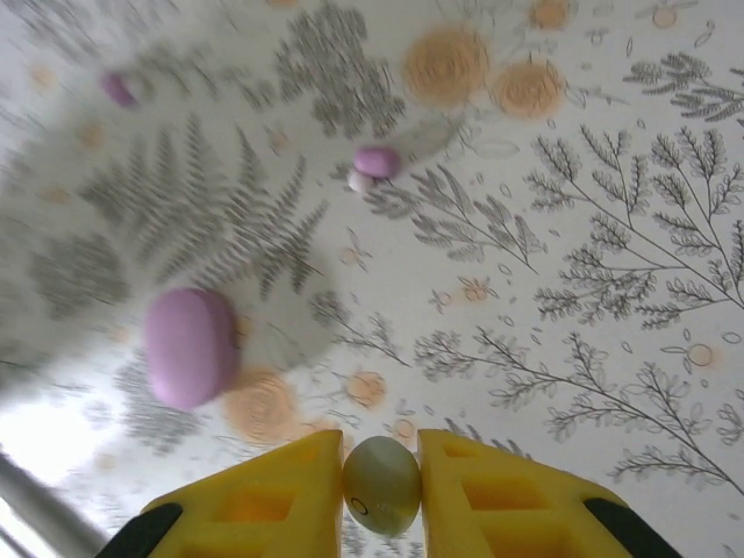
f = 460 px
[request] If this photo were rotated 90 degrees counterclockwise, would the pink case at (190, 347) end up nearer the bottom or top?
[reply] bottom
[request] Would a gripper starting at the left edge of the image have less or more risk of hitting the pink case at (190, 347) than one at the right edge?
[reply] more
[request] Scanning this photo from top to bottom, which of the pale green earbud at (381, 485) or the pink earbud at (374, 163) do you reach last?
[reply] the pale green earbud
